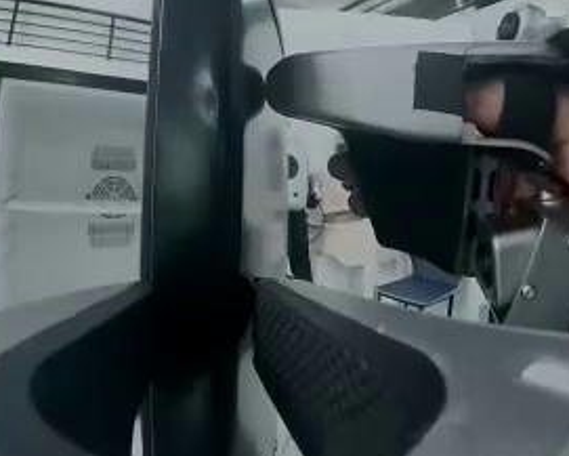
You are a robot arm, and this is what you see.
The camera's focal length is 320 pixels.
Depth ordering question: point (45, 49) in front of point (320, 85) relative to the camera?
(A) No (B) Yes
Answer: A
How much distance separates the camera from point (460, 196)?
(A) 9.0 cm (B) 6.1 cm (C) 13.4 cm
Answer: C
Figure out whether point (93, 206) or point (473, 85) is nearer the camera.
(A) point (93, 206) (B) point (473, 85)
Answer: B
